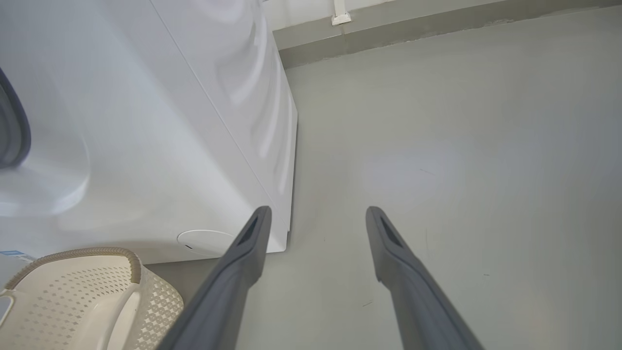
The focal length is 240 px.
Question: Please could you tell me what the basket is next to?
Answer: The basket is next to the large white appliance.

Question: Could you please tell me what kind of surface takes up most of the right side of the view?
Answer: A smooth grey floor.

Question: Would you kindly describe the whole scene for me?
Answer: A large white appliance that looks like a front-loading washing machine stands on a smooth grey floor, with a beige perforated basket in the lower left. Part of a white wall with a grey band along its base is visible at the top. Two dark grey gripper fingers reach in from the bottom, with nothing held between them.

Question: What's the z-distance of the basket at (x=73, y=292) from the camera in cm? Roughly is fine. Return JSON.
Answer: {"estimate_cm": 42}

